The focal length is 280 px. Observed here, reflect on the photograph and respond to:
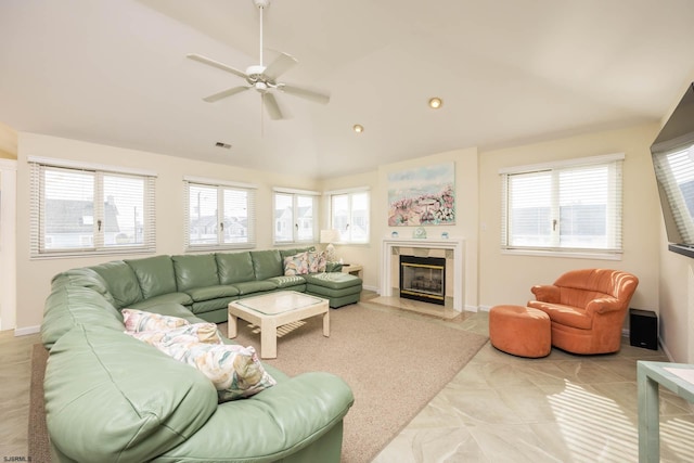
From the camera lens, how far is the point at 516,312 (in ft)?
9.58

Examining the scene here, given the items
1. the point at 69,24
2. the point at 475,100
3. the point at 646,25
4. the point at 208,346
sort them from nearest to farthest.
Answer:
1. the point at 208,346
2. the point at 646,25
3. the point at 69,24
4. the point at 475,100

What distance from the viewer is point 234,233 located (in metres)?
5.42

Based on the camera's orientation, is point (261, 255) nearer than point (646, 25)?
No

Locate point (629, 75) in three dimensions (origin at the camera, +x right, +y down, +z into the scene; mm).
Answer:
(2584, -1428, 2523)

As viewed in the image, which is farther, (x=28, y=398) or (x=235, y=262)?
(x=235, y=262)

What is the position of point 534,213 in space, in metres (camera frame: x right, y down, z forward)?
(2.74, -0.27, 4.04)

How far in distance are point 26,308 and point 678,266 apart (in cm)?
722

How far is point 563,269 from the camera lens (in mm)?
3762

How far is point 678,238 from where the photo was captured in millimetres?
2297

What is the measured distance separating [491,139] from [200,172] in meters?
4.83

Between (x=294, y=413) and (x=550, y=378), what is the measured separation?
2519mm

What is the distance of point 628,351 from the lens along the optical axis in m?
2.92

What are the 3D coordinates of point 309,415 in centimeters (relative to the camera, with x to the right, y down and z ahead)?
(-14, 68, 101)

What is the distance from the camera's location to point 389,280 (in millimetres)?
5359

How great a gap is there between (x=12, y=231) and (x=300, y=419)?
197 inches

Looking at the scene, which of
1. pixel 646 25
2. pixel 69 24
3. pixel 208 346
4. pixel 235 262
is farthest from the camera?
pixel 235 262

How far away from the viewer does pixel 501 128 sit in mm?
3828

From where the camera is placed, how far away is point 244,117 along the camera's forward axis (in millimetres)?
4238

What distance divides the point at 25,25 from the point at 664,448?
19.2 feet

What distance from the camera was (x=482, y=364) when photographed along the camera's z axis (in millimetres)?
2691

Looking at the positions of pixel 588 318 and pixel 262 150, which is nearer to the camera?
pixel 588 318

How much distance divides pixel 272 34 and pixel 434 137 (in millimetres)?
2669
